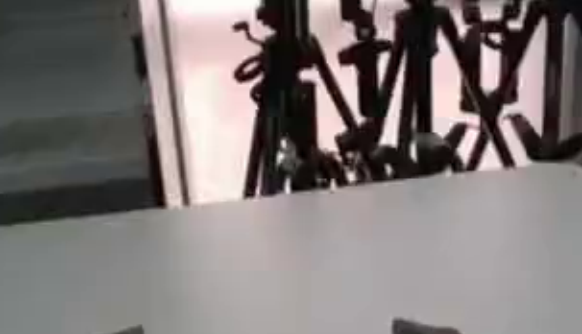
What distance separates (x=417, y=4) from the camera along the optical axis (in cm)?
120.9

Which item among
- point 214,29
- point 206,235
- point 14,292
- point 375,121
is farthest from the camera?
point 214,29

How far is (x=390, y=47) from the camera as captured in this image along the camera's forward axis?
1.154 m

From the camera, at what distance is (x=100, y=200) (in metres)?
1.367

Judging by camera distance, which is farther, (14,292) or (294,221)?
(294,221)

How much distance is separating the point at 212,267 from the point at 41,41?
3.406ft

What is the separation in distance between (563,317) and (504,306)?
0.031 m

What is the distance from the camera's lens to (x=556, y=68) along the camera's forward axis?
1.264m

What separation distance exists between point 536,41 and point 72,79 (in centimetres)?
97.1

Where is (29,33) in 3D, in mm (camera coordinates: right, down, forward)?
(-540, -274, 1299)

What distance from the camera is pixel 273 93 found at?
3.811 feet

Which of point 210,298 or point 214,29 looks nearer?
point 210,298

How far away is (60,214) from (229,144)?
1.325ft

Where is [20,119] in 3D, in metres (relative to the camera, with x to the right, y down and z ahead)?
(-0.581, -0.100, 1.339)

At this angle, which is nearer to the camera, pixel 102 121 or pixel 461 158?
pixel 102 121

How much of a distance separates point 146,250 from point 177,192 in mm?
888

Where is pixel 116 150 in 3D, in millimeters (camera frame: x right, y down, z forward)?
(-294, -26, 1056)

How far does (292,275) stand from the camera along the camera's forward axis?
419mm

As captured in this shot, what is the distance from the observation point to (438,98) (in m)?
1.350

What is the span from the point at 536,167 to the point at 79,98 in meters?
1.011

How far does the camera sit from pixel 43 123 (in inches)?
50.88

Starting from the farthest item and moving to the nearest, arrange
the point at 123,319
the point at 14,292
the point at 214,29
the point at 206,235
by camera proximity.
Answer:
the point at 214,29 > the point at 206,235 > the point at 14,292 > the point at 123,319

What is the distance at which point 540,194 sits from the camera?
536 millimetres
